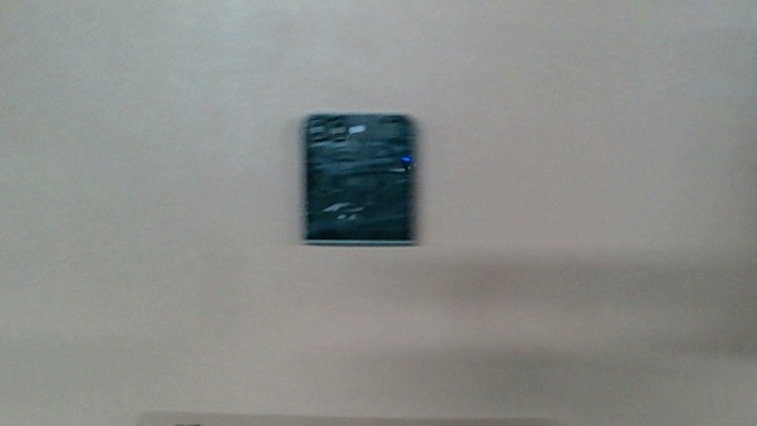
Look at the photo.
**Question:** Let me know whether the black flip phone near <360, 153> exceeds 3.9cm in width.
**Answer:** yes

